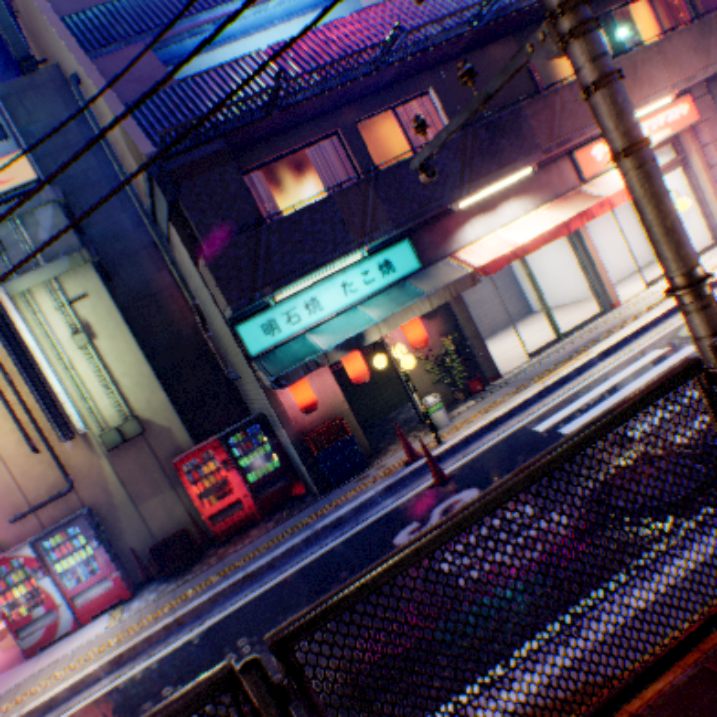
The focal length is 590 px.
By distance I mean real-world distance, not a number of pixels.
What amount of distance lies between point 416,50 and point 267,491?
10.0 meters

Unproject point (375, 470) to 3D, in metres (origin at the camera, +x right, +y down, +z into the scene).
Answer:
(0.35, 2.39, 12.16)

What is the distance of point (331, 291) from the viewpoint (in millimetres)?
12764

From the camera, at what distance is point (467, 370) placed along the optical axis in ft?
47.5

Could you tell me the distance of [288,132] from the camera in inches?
513

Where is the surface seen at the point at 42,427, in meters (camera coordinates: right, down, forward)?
(-6.95, 1.54, 12.52)

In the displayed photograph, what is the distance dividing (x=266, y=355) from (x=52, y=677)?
7.01 meters

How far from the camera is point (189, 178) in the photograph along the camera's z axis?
1114 cm

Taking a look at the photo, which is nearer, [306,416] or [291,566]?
[291,566]

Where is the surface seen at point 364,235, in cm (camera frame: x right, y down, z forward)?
(11, -245, 1200)

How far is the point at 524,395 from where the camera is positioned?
12127mm

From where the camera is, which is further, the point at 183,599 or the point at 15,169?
the point at 15,169

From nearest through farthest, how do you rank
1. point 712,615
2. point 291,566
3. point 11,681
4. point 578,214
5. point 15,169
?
point 712,615 < point 291,566 < point 11,681 < point 15,169 < point 578,214

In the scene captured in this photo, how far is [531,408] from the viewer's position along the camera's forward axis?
11.8 meters

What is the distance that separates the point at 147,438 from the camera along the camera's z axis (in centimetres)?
1316

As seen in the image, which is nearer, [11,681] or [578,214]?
[11,681]

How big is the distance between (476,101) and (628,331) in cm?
971

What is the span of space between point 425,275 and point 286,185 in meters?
3.74

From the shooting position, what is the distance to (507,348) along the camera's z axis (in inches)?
697

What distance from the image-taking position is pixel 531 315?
21292 mm

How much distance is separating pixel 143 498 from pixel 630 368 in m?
10.6

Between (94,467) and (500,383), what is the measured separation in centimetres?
952

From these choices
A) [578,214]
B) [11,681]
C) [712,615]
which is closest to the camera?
[712,615]
